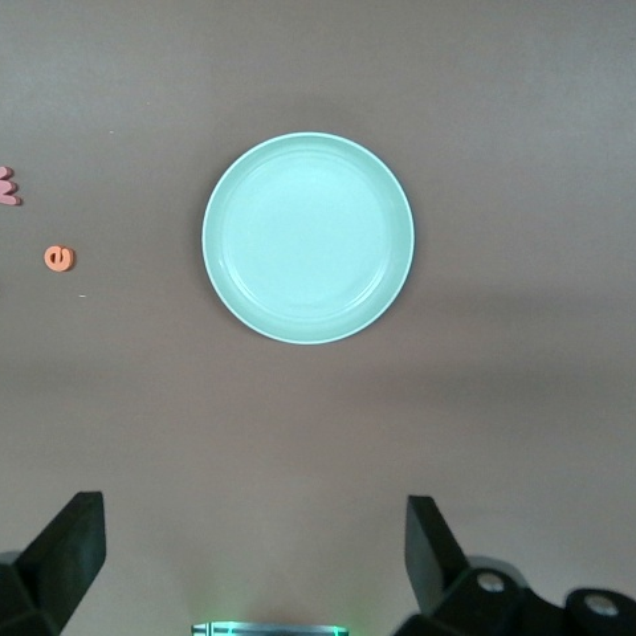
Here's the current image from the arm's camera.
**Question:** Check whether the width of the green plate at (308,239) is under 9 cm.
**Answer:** No.

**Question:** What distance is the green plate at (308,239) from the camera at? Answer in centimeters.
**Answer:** Approximately 49.9 cm.

